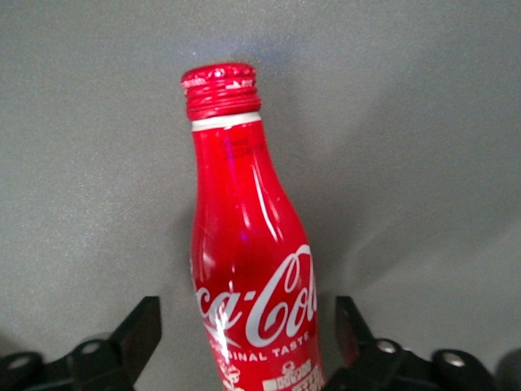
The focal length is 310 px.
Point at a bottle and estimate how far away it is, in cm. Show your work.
Pixel: (244, 244)
Edges: (191, 236), (301, 223)
Size in the image = √((301 − 191)² + (236 − 223)²) = 111 px
Actual size ≈ 4.5 cm
Distance = focal length × actual size / size in the image = 310 × 4.5 / 111 = 12.6 cm
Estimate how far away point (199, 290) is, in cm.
12.6
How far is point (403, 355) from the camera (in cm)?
9.2
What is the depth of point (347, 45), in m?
0.137
